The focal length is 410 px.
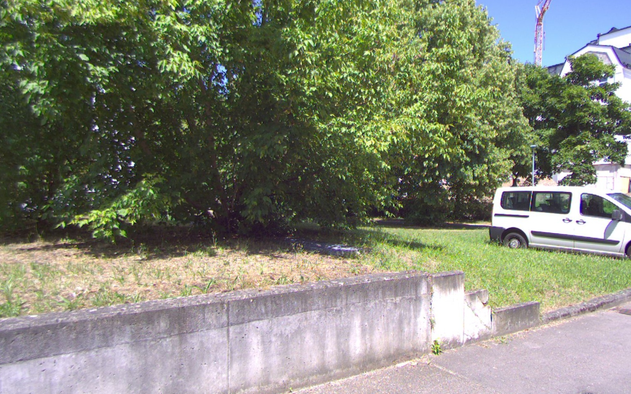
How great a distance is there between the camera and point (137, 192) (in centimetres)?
460

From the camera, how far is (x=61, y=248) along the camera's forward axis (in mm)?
5435

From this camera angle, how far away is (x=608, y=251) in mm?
10217

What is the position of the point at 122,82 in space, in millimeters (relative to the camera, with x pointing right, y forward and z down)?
(-2399, 5095, -1362)

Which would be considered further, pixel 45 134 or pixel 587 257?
pixel 587 257

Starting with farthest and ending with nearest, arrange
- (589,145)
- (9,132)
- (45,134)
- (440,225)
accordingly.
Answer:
(589,145) → (440,225) → (45,134) → (9,132)

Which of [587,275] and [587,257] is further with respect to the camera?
[587,257]

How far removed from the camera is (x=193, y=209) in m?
6.95

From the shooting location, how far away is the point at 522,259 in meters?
8.67

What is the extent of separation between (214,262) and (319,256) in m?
1.49

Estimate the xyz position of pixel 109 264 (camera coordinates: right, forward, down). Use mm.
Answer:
(-2164, 4281, 684)

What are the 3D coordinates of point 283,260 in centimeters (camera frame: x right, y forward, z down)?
(-37, 473, 70)

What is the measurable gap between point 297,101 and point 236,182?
5.27 feet

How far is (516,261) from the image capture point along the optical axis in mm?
8131

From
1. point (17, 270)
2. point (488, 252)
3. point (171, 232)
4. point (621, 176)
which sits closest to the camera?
point (17, 270)

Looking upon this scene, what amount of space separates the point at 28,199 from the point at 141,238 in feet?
6.95

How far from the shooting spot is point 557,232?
11.1 meters

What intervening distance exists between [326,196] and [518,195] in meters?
8.31

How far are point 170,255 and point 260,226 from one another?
9.27 feet

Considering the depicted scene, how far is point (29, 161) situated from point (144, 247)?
199cm

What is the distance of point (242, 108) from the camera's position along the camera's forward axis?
236 inches

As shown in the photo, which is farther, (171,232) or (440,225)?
(440,225)

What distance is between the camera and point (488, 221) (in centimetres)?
1265
